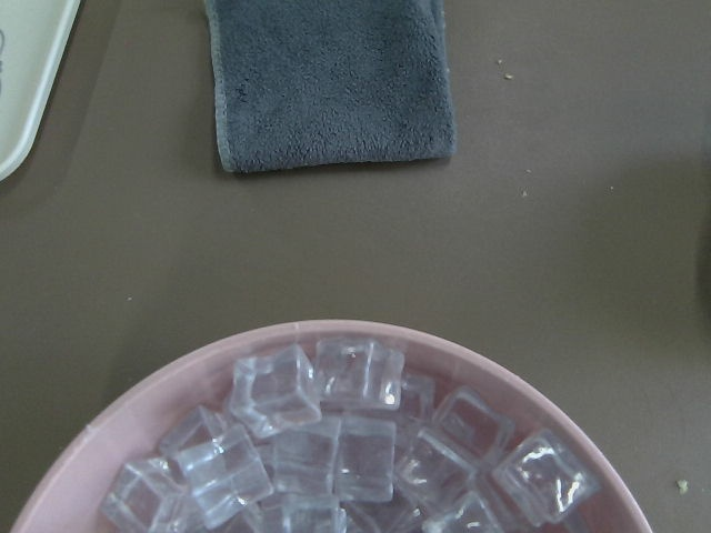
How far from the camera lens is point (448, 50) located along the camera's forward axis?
28.9 cm

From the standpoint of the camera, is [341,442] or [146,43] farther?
[146,43]

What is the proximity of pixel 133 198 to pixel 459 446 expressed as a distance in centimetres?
20.5

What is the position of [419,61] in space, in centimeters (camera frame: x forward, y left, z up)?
(26.8, -3.3, 10.6)

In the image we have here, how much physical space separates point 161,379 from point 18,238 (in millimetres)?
168

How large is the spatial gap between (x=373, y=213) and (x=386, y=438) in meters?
0.126

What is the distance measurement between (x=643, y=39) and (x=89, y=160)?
31.5 centimetres

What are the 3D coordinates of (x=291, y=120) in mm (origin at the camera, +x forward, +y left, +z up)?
(265, 34, 75)

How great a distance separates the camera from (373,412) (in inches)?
6.98

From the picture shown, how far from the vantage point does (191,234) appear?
0.877ft

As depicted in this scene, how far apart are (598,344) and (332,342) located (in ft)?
0.516

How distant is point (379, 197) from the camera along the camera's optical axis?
0.272 metres

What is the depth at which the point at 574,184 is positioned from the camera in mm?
273

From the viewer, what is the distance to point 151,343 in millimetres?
256

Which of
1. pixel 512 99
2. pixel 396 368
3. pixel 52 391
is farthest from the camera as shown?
pixel 512 99

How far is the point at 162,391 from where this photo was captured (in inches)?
6.40

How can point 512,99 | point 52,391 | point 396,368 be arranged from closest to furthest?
point 396,368
point 52,391
point 512,99

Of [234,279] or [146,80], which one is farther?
[146,80]

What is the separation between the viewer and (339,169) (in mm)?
275

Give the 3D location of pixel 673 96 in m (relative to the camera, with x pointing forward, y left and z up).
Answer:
(0.284, -0.176, 0.094)

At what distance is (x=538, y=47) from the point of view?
29.0cm

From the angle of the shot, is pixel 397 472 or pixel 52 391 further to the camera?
pixel 52 391

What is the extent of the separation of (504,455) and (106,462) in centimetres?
13.2
